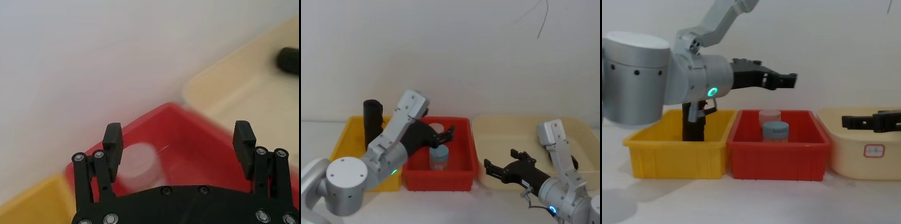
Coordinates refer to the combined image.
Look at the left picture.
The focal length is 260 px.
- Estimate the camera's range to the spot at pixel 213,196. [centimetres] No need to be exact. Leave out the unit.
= 11
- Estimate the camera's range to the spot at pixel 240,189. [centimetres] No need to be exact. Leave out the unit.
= 33
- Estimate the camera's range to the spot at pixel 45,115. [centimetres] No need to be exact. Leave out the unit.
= 36
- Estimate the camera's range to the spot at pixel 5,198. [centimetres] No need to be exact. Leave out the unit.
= 37
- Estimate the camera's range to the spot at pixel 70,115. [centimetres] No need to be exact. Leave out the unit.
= 38
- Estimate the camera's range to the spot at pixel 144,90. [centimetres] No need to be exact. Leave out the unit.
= 44
